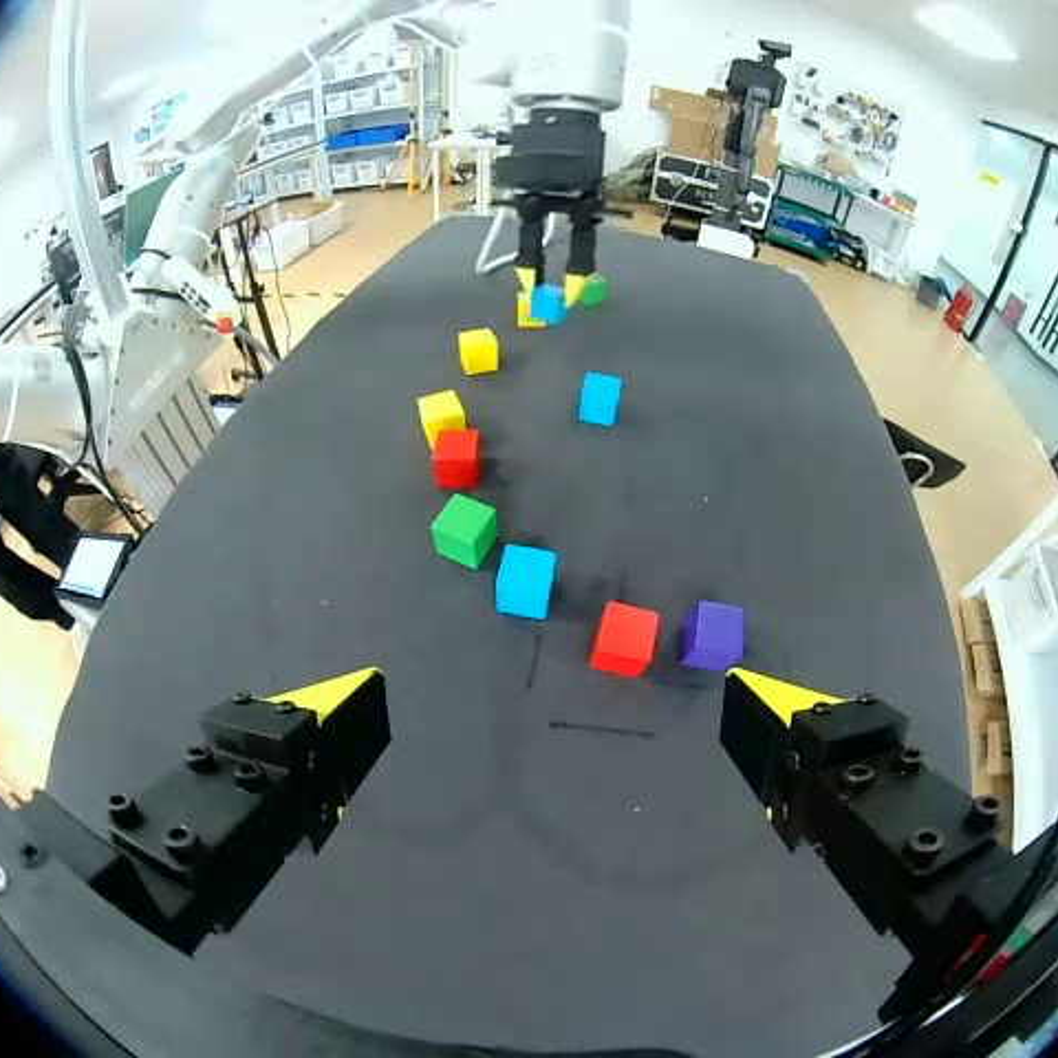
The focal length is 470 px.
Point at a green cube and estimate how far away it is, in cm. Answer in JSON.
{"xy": [466, 527], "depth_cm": 27.3}
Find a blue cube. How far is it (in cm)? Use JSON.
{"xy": [525, 571], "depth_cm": 25.7}
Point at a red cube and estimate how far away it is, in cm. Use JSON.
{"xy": [629, 633], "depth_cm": 24.0}
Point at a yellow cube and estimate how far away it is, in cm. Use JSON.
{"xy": [441, 413], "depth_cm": 33.5}
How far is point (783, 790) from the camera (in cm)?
7.0
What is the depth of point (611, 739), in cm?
23.0
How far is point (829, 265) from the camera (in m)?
2.964
